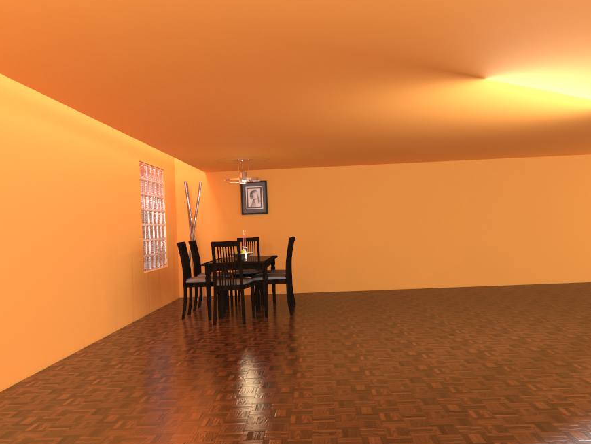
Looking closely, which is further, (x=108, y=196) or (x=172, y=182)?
(x=172, y=182)

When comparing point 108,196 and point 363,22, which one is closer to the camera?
point 363,22

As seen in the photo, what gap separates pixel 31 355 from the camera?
3.99m

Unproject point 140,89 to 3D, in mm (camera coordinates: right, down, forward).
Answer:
(-869, -742, 3371)

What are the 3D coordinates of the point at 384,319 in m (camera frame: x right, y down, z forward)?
(0.83, 0.92, 5.67)

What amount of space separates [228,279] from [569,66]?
11.8ft

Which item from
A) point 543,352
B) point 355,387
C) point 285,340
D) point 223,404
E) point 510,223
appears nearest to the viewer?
point 223,404

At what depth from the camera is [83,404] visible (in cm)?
323

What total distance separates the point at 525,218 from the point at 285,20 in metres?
6.65

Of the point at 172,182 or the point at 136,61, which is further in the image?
the point at 172,182

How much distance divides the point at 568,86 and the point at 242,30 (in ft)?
7.70

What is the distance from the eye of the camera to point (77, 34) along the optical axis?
241cm

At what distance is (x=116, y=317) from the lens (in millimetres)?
5693

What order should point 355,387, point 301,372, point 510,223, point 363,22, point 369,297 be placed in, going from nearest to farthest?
point 363,22, point 355,387, point 301,372, point 369,297, point 510,223

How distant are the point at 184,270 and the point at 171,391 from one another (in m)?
2.93

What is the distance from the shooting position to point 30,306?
13.2 feet

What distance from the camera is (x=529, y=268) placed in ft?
26.8

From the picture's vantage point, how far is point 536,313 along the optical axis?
566 centimetres

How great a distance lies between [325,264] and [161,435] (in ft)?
18.6

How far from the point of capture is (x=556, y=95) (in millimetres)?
4054

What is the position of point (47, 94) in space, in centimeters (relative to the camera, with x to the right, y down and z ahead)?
(-140, -72, 340)

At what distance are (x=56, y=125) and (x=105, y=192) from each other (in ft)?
3.65

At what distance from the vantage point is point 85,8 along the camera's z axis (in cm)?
214
